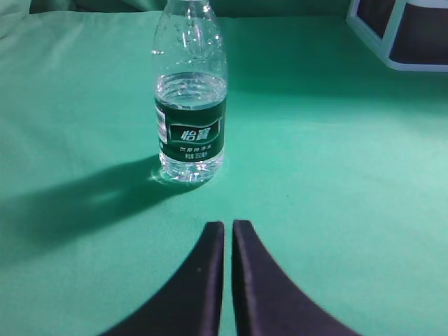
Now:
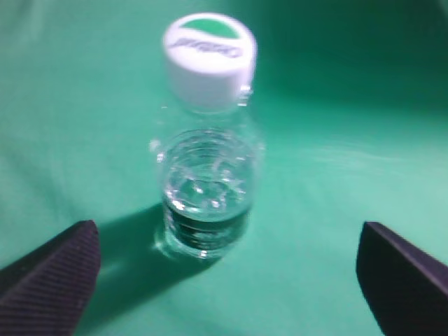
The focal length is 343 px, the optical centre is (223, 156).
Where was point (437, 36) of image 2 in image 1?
[364, 61]
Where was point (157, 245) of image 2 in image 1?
[153, 177]
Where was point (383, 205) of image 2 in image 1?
[330, 150]
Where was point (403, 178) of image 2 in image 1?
[344, 136]
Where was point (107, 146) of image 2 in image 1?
[111, 124]
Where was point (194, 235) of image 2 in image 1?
[182, 138]
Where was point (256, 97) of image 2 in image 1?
[228, 96]
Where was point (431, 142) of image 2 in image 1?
[364, 116]
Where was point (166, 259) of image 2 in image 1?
[161, 184]
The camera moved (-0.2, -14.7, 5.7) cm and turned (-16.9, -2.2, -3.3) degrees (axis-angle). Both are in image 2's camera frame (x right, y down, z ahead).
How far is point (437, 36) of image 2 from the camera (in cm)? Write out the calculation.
Match in image 1: (364, 61)
Lens distortion: small
Corrected for the turn = (364, 61) rotated by (16.9, 2.2, 3.3) degrees = (410, -54)
Shift in y = -54 − 36 = -90 px
Pixels from centre = -54 − 156 = -210 px
Depth = (focal length × move down − pixels from centre × move ahead) / shift = (343 × (-14.7) − (-210) × 5.7) / (-90) = (-5042.1 − (-1197)) / (-90) = -3845.1 / (-90) = 42.7 cm
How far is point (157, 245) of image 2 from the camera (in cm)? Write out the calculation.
Match in image 1: (153, 177)
Lens distortion: small
Corrected for the turn = (153, 177) rotated by (16.9, 2.2, 3.3) degrees = (167, 71)
Shift in y = 71 − 245 = -174 px
Pixels from centre = 71 − 156 = -85 px
Depth = (focal length × move down − pixels from centre × move ahead) / shift = (343 × (-14.7) − (-85) × 5.7) / (-174) = (-5042.1 − (-484.5)) / (-174) = -4557.6 / (-174) = 26.2 cm
